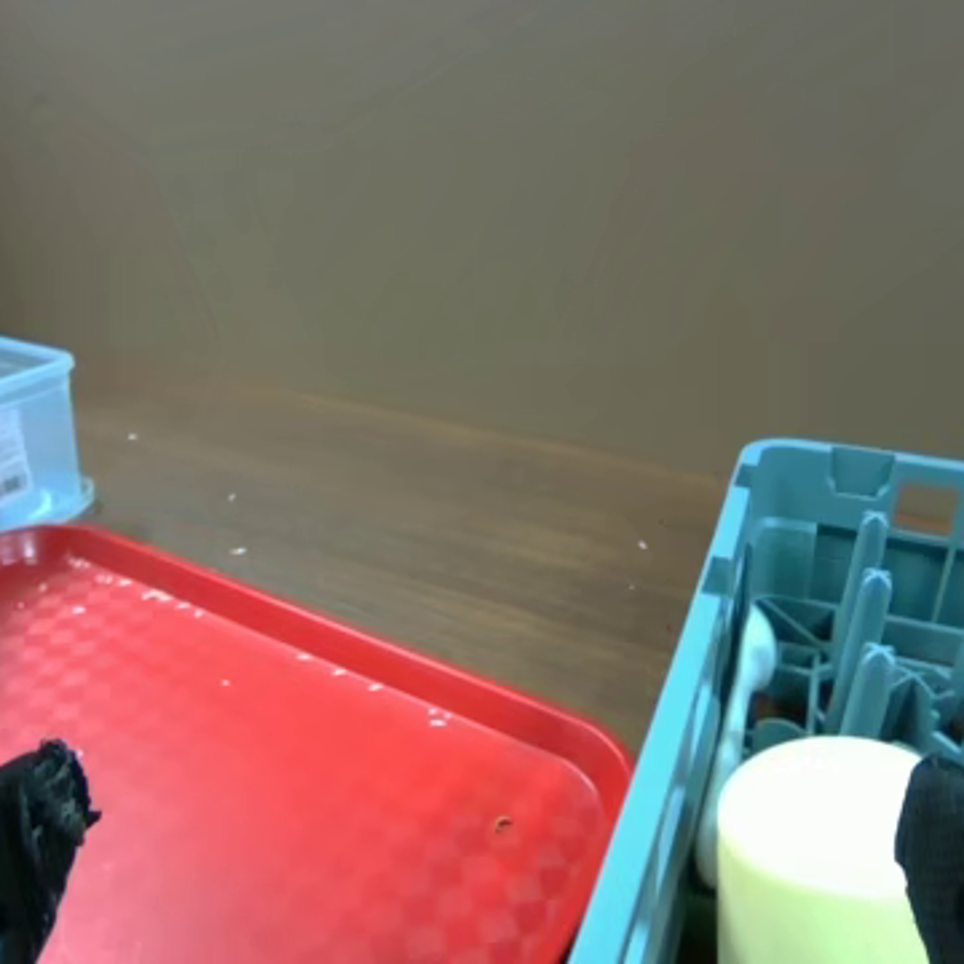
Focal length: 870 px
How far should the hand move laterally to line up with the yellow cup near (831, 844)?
77 mm to the right.
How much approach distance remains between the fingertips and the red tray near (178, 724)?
Around 228 mm.
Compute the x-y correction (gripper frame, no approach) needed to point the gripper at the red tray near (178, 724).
137 mm to the left, 184 mm down.
